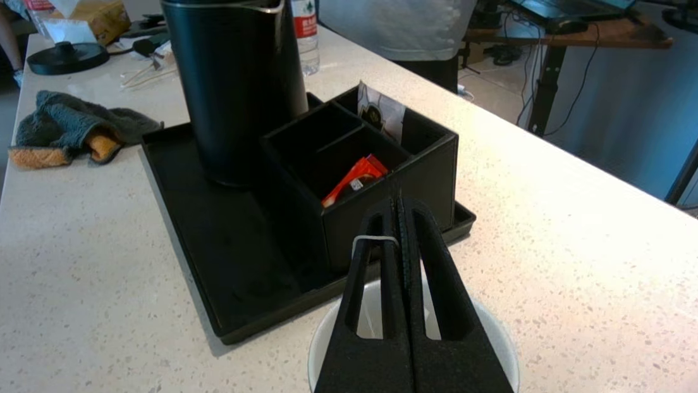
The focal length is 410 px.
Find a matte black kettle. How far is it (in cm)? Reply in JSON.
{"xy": [233, 42], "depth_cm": 35.7}
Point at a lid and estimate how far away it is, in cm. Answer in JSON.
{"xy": [67, 58], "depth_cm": 76.4}
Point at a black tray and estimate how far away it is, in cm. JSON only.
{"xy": [258, 285], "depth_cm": 33.4}
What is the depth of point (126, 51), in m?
0.838
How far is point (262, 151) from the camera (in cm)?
40.2
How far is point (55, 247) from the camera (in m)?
0.388
